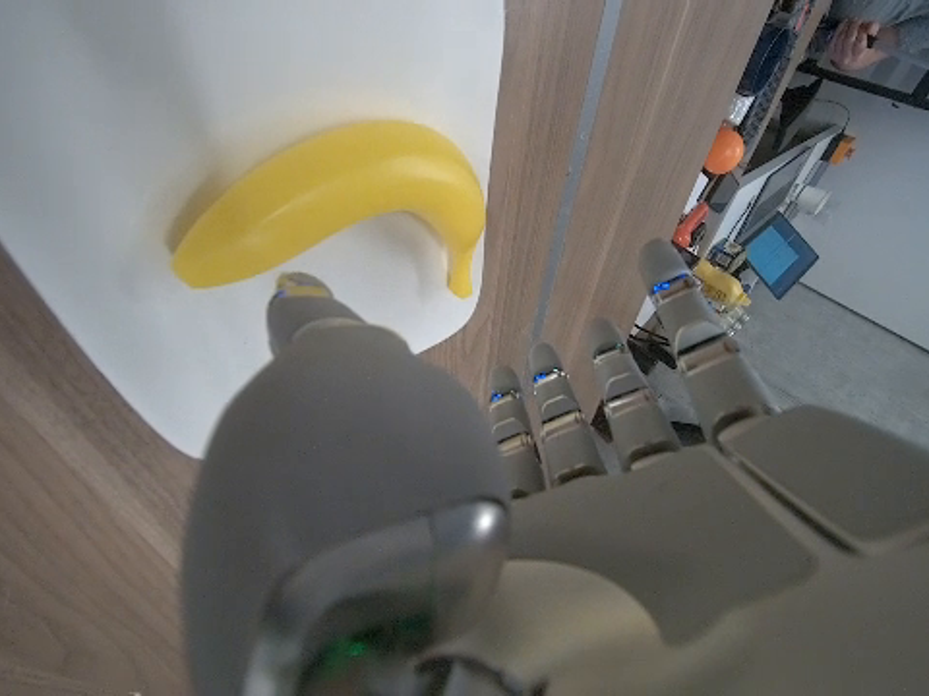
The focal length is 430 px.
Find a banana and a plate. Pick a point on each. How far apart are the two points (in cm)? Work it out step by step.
Banana: pixel (333, 198), depth ≈ 17.9 cm
Plate: pixel (88, 116), depth ≈ 12.9 cm
Gap across the image ≈ 5.7 cm
Depth gap = 17.9 - 12.9 = 5.0 cm
Distance = √(gap across the image² + depth gap²) = √(5.7² + 5.0²) = 7.6 cm
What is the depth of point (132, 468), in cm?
22.7
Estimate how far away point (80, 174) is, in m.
0.136
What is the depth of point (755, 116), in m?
0.945
